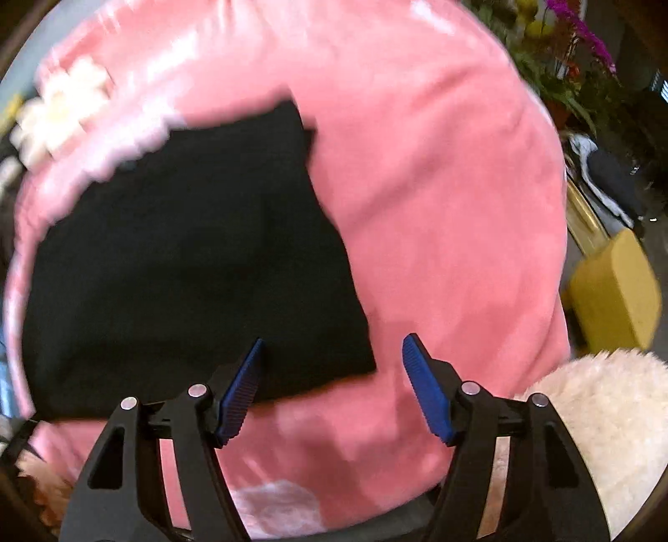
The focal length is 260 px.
Estimate the distance between the camera and the spot at (249, 167). Roughly is fine.
Answer:
I'd say 7 inches.
Estimate the distance between the camera and the spot at (199, 238). Roughly is fine.
Answer:
I'd say 6 inches.
Estimate the distance between the camera and the spot at (357, 359). Roughly is fine.
Answer:
I'd say 5 inches.
Estimate the distance between the camera and the spot at (435, 475). Roughly is fine.
Answer:
I'd say 4 inches.
Estimate the distance between the camera and the spot at (311, 238). Roughly is fine.
Answer:
I'd say 6 inches.
Estimate the distance between the camera and the spot at (163, 332). Roughly is fine.
Answer:
I'd say 5 inches.
does the camera sit more than 3 inches from the spot at (134, 295)
Answer:
yes
